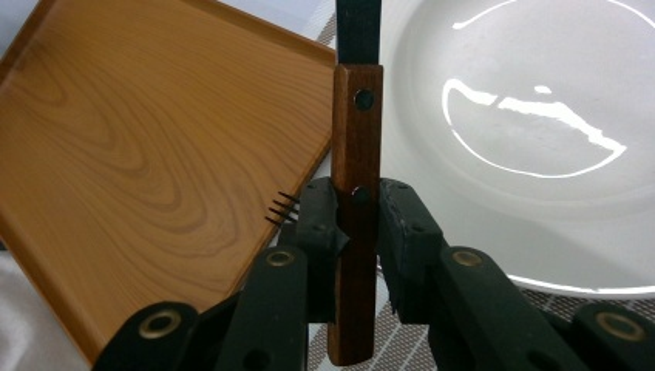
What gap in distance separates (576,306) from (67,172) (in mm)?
376

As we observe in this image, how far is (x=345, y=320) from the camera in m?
0.098

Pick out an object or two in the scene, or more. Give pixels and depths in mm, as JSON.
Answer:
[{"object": "white plate", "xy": [539, 116], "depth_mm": 173}, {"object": "brown wooden tray", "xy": [139, 139], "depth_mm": 270}, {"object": "knife", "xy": [356, 129], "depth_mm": 91}]

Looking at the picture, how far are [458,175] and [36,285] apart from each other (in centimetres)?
32.1

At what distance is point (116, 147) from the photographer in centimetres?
27.7

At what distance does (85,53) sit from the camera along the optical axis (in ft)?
1.055

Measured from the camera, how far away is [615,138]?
159mm

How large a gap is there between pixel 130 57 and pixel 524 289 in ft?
1.133

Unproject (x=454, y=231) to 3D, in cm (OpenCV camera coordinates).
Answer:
(5.8, 2.0, 15.1)

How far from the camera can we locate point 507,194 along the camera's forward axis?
16.4 centimetres

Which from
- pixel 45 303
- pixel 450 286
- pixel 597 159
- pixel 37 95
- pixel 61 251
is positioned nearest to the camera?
pixel 450 286

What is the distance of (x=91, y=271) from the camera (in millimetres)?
259

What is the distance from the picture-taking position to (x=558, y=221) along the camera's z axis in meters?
0.146

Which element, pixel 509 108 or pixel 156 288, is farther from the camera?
pixel 156 288

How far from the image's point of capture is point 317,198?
0.092 metres

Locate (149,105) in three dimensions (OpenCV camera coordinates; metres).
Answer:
(-0.146, -0.066, 0.276)

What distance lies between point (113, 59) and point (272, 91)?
179 millimetres
